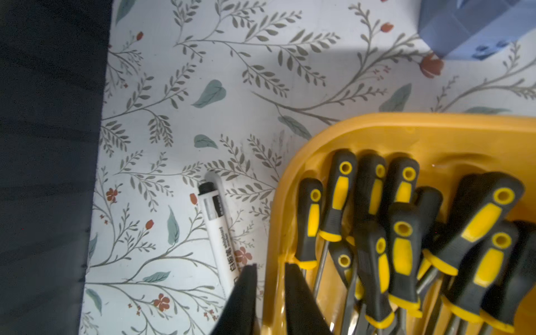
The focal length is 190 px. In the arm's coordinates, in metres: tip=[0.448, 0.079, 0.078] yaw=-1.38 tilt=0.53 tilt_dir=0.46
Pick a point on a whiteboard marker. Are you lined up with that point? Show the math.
Whiteboard marker: pixel (209, 198)
Where the gripper would land: (267, 273)
Gap right in the picture ≈ -0.053 m
Gap up in the picture ≈ 0.030 m
Picture right, in the arm's axes = (cos(yaw), sin(yaw)) = (cos(-1.38), sin(-1.38)) = (0.190, -0.982)
Picture up, in the arm's axes = (-sin(yaw), cos(yaw)) = (0.982, 0.190)
Move = gap right · picture right + gap up · picture up = -0.053 · (0.190, -0.982) + 0.030 · (0.982, 0.190) = (0.019, 0.058) m
Target = tip + move = (0.448, 0.079) + (0.019, 0.058) = (0.467, 0.137) m
Length of the move = √(0.019² + 0.058²) = 0.061 m
Lined up (within 0.02 m)? 0.061 ≥ 0.02, so no
